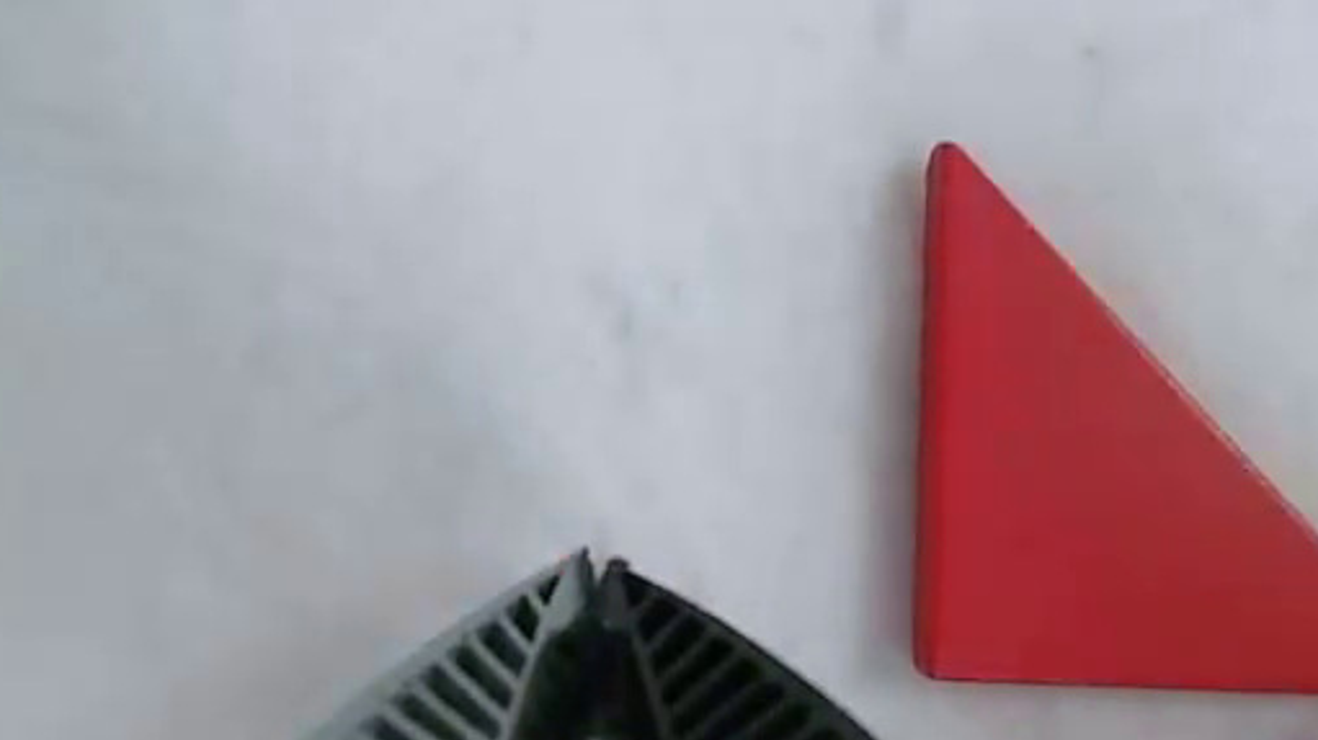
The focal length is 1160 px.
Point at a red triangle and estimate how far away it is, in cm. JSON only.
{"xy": [1076, 493], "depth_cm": 14.1}
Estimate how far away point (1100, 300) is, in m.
0.144
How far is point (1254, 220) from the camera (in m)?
0.154
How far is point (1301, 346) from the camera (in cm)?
15.3
